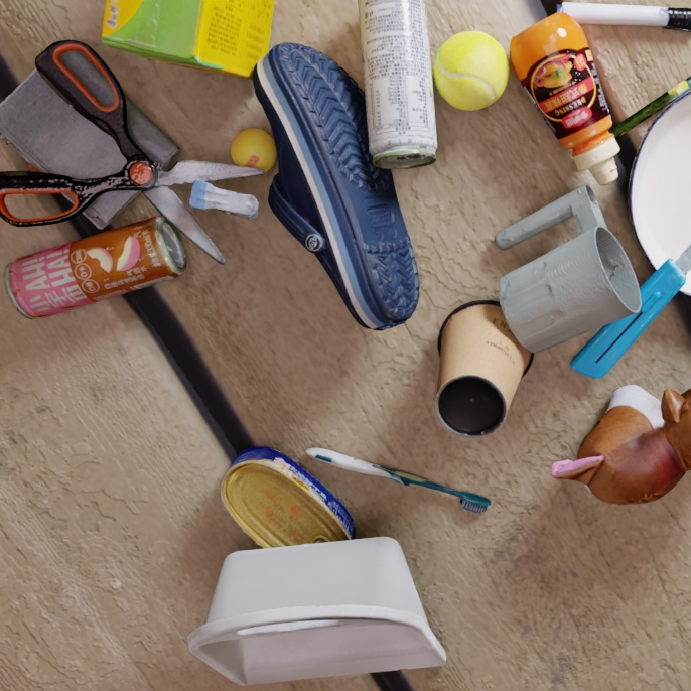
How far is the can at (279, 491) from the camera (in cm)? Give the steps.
Edge pixels: (246, 449), (339, 541)
Real size ≈ 12.7 cm
Size in pixels = √((339 − 246)² + (541 − 449)²) = 131 px
Focal length ≈ 920 px
Depth = focal length × real size ÷ size in pixels = 920 × 12.7 ÷ 131 = 89.2 cm
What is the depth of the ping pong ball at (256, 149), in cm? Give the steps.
Edge pixels: (230, 150), (276, 150)
Real size ≈ 4.1 cm
Size in pixels = 276 − 230 = 46 px
Depth = focal length × real size ÷ size in pixels = 920 × 4.1 ÷ 46 = 82.0 cm
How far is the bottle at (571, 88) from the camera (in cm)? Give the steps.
Edge pixels: (534, 23), (613, 182)
Real size ≈ 15.4 cm
Size in pixels = √((613 − 534)² + (182 − 23)²) = 178 px
Depth = focal length × real size ÷ size in pixels = 920 × 15.4 ÷ 178 = 79.6 cm
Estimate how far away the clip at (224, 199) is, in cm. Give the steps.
Edge pixels: (190, 193), (259, 205)
Real size ≈ 5.9 cm
Size in pixels = √((259 − 190)² + (205 − 193)²) = 70 px
Depth = focal length × real size ÷ size in pixels = 920 × 5.9 ÷ 70 = 77.5 cm
